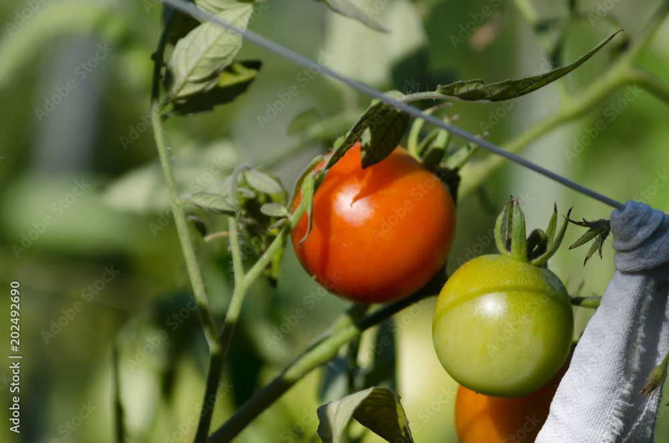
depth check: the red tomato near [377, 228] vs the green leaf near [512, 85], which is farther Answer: The red tomato
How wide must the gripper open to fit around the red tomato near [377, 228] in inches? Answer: 1.3 in
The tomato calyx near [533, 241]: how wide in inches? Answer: 0.6 in
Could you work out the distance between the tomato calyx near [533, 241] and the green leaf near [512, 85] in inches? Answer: 1.7 in
